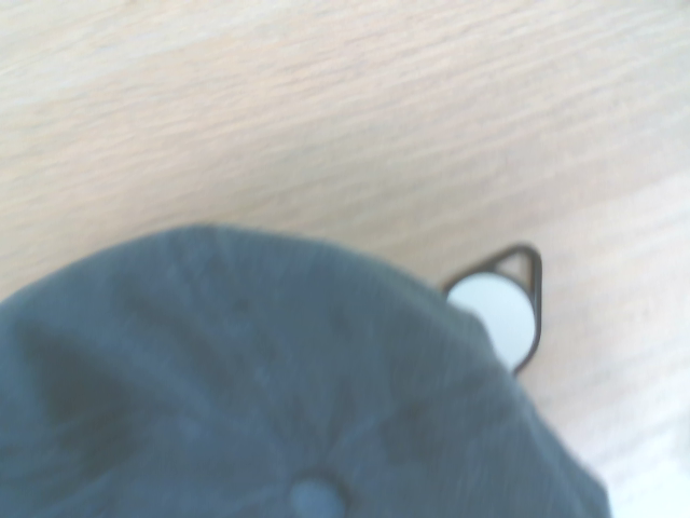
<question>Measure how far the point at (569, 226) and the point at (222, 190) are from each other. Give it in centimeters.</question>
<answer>10.8 centimeters.</answer>
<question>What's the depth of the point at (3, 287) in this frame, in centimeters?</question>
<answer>20.7 centimeters.</answer>
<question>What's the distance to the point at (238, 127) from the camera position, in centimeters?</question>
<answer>20.7 centimeters.</answer>
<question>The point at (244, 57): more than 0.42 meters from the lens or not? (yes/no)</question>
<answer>No.</answer>
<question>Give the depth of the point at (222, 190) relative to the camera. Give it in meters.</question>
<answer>0.206 meters.</answer>
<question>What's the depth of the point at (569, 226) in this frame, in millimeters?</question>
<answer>202 millimeters.</answer>
